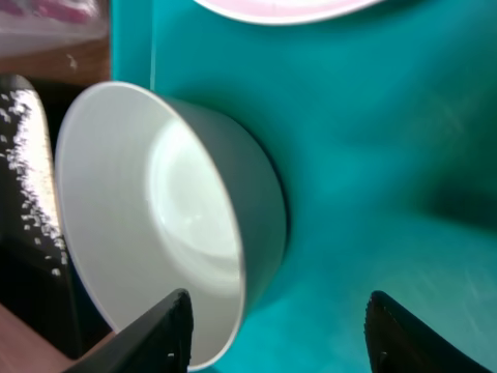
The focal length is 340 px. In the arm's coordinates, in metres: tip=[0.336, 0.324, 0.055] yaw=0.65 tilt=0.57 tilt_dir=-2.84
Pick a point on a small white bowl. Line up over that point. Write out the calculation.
Small white bowl: pixel (171, 197)
Spot straight below the gripper: (348, 240)
Error right in the image: about -0.101 m
Error up in the image: about 0.004 m
Image right, in the arm's axes = (cos(yaw), sin(yaw)) = (cos(0.65), sin(0.65)) = (0.796, 0.605)
Image up, in the arm's axes = (-sin(yaw), cos(yaw)) = (-0.605, 0.796)
Move = error right * image right + error up * image up = -0.101 * (0.796, 0.605) + 0.004 * (-0.605, 0.796) = (-0.083, -0.058) m
Goal = tip + move = (0.336, 0.324) + (-0.083, -0.058) = (0.253, 0.266) m
Length of the move = sqrt((-0.083)^2 + (-0.058)^2) = 0.101 m
Lined up before the move (within 0.02 m)? 0.101 >= 0.02, so no
